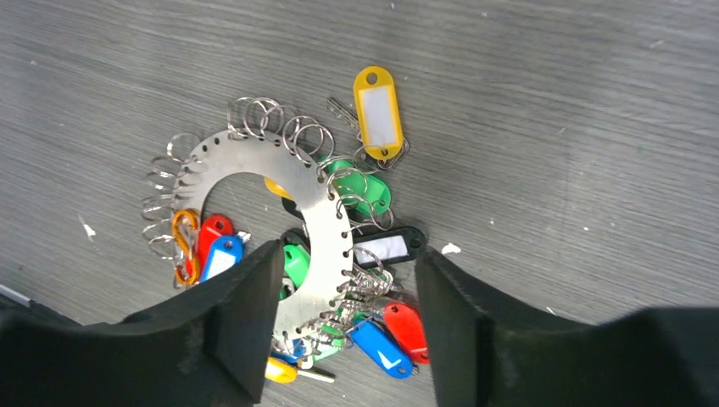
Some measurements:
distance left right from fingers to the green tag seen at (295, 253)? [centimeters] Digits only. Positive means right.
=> -3.4
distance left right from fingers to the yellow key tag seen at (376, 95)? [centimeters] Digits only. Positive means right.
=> 1.4
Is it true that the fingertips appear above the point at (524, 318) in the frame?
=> yes
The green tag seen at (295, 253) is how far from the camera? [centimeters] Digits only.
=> 22.9
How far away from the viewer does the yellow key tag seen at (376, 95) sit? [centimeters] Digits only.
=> 19.1
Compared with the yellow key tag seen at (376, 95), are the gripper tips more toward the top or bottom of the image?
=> bottom
